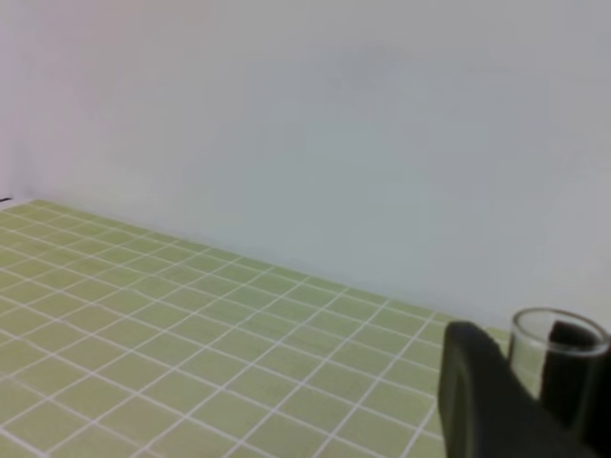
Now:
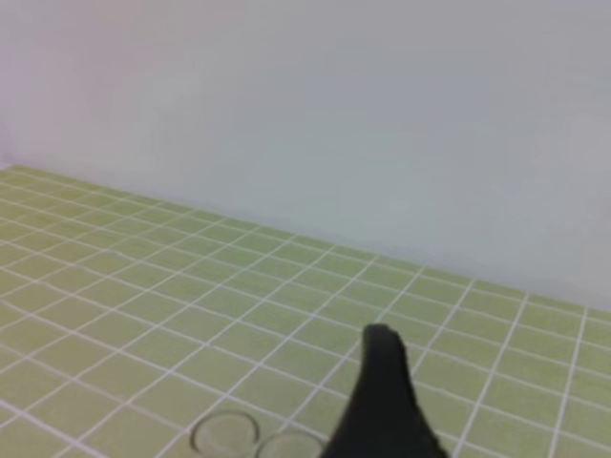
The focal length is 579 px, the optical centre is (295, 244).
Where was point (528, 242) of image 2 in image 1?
[535, 291]
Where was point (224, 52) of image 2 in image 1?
[243, 101]
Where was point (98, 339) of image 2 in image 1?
[117, 381]
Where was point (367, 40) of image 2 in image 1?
[379, 94]
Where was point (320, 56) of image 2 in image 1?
[334, 107]
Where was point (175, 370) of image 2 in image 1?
[191, 415]
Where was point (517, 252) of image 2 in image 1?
[525, 300]
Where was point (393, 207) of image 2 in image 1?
[404, 252]
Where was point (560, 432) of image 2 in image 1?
out of view
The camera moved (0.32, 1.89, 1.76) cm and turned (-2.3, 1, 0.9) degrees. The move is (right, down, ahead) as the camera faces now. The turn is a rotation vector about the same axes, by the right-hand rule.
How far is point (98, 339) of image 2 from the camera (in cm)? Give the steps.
Match in image 1: (117, 381)
Lens distortion: small
Without the rotation = (117, 381) rotated by (2.3, -1, -0.9) degrees = (109, 360)
Parallax in y = 360 - 339 = 21 px
Pixels from centre = 360 - 244 = 116 px
Depth = (focal length · move down - pixels from centre · move ahead) / parallax = (579 · 1.89 - 116 · 1.76) / 21 = (1094.31 - 204.16) / 21 = 890.15 / 21 = 42.4 cm
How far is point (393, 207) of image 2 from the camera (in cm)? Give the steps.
Match in image 1: (404, 252)
Lens distortion: small
Without the rotation = (404, 252) rotated by (2.3, -1, -0.9) degrees = (394, 227)
Parallax in y = 227 - 207 = 20 px
Pixels from centre = 227 - 244 = -17 px
Depth = (focal length · move down - pixels from centre · move ahead) / parallax = (579 · 1.89 - (-17) · 1.76) / 20 = (1094.31 - (-29.92)) / 20 = 1124.23 / 20 = 56.2 cm
